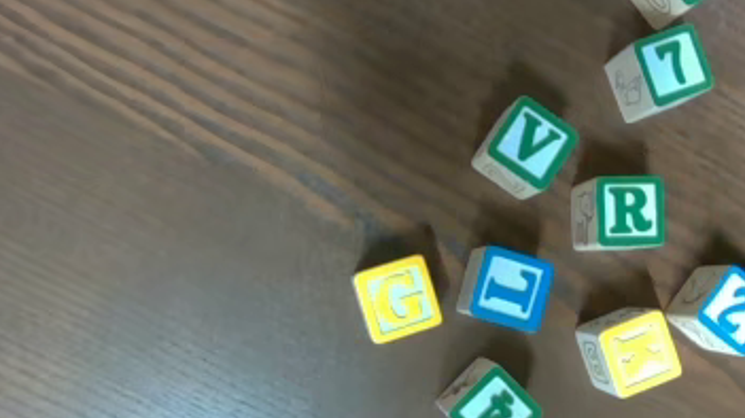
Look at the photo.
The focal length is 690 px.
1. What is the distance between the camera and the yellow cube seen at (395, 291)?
28.1 centimetres
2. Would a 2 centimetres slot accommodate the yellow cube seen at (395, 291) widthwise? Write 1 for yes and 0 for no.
0
